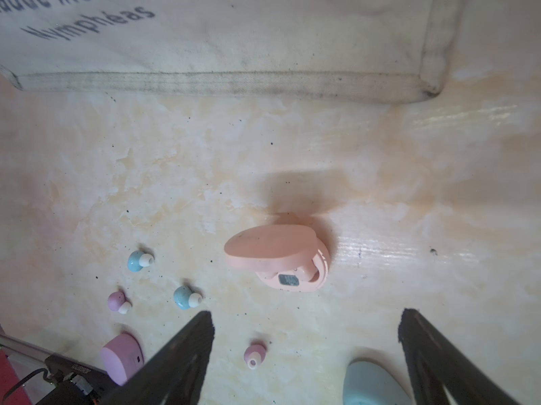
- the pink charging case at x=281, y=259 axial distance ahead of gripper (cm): 3.0
